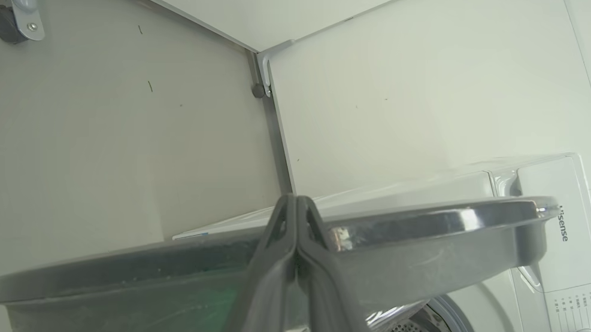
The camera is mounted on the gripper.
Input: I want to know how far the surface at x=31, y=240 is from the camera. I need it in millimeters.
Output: Depth: 467 mm.
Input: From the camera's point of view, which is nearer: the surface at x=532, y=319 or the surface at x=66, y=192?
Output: Going with the surface at x=532, y=319.
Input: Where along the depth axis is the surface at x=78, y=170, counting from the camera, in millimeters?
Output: About 565 mm from the camera.
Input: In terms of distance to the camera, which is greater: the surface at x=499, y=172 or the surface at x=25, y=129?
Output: The surface at x=25, y=129, I'd say.
